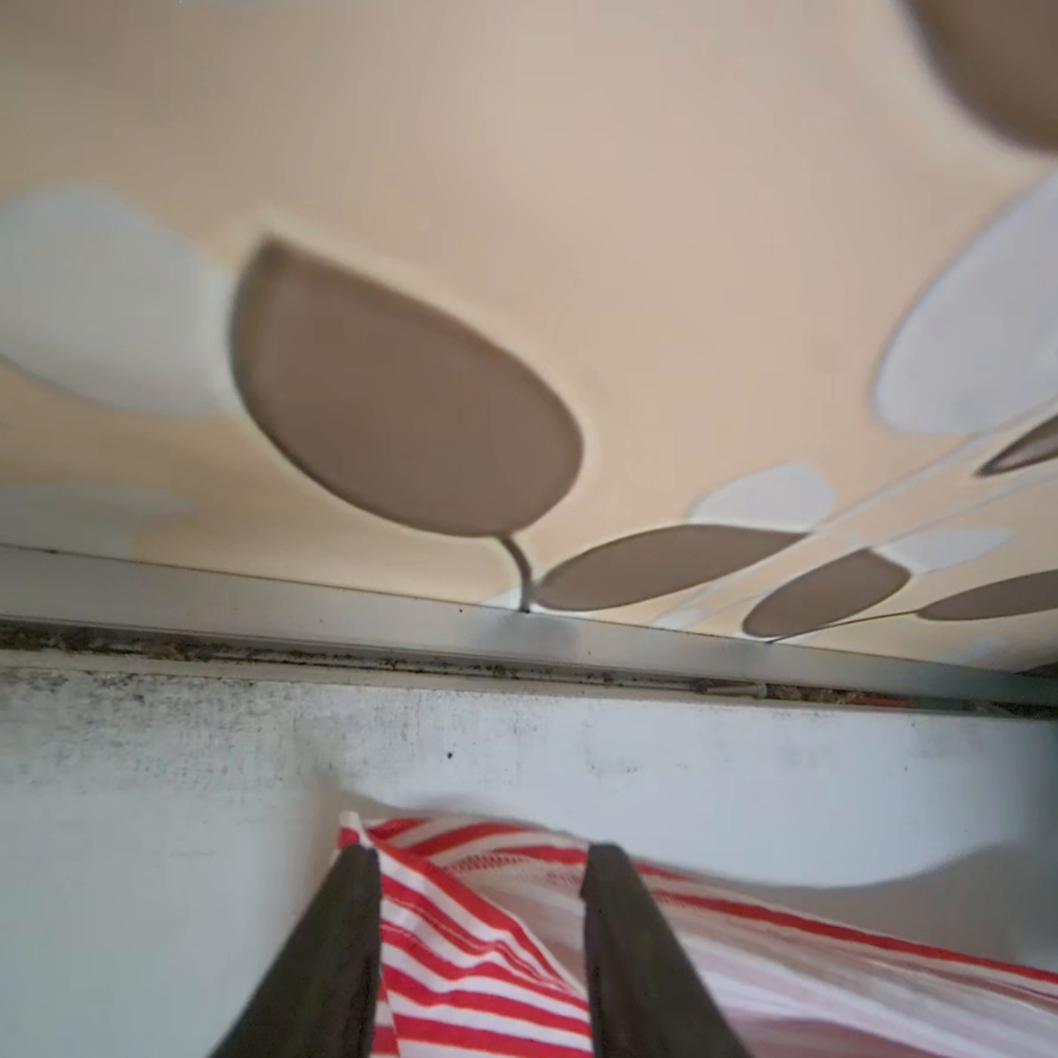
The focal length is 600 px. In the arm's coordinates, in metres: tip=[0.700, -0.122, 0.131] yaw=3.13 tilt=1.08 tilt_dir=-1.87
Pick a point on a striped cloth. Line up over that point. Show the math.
Striped cloth: pixel (836, 1000)
Where the gripper would land: (304, 907)
Gap right in the image ≈ 0.185 m
Gap up in the image ≈ -0.027 m
Image right, in the arm's axes = (cos(yaw), sin(yaw)) = (cos(3.13), sin(3.13)) = (-1.000, 0.012)
Image up, in the arm's axes = (-sin(yaw), cos(yaw)) = (-0.012, -1.000)
Move = gap right × image right + gap up × image up = 0.185 × (-1.000, 0.012) + (-0.027) × (-0.012, -1.000) = (-0.185, 0.029) m
New position = tip + move = (0.700, -0.122) + (-0.185, 0.029) = (0.515, -0.093) m
Distance to move = √((-0.185)² + 0.029²) = 0.187 m
Lined up to begin with (within 0.02 m)? 0.187 ≥ 0.02, so no
